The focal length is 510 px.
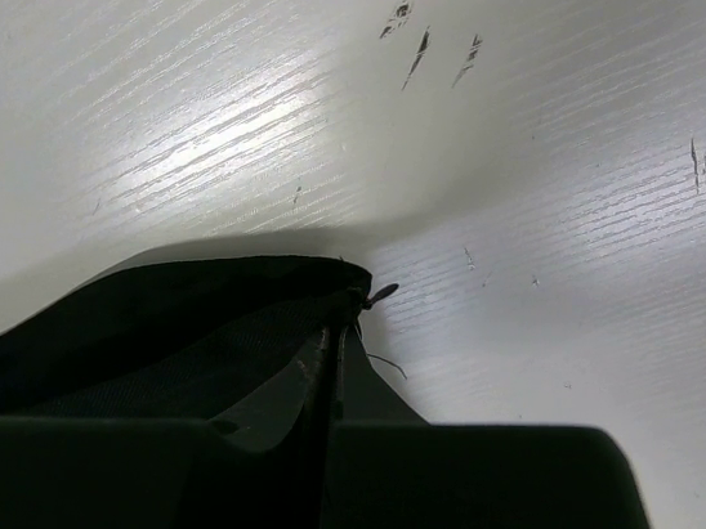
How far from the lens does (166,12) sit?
141 mm

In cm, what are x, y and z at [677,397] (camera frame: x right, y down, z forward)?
(11.8, 4.8, 18.0)

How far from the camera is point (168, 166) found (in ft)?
0.53

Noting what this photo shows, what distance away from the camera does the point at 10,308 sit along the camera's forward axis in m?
0.20

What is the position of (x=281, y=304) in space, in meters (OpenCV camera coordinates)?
(-0.025, 0.014, 0.175)

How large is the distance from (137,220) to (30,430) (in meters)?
0.15

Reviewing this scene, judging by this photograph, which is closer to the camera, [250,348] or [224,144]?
[224,144]

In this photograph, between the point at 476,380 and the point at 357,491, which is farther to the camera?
the point at 476,380

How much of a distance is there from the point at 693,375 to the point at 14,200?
245mm

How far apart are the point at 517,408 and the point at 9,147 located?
0.656 ft

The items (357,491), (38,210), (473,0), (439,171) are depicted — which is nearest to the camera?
(357,491)

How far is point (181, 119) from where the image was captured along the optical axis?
15.5 centimetres

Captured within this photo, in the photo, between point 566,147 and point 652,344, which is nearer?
point 566,147

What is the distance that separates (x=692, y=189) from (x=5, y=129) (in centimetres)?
21.4

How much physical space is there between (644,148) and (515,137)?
37 mm

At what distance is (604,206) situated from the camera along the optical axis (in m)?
0.15

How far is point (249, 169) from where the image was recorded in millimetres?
160

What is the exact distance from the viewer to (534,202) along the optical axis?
15.4 cm

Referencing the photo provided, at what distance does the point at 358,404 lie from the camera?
3.42 inches

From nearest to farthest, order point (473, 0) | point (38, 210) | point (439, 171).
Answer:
point (473, 0), point (439, 171), point (38, 210)

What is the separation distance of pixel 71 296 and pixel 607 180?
188 mm

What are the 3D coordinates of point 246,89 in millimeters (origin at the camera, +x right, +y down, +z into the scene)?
(-31, -51, 149)

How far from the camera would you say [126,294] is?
182mm
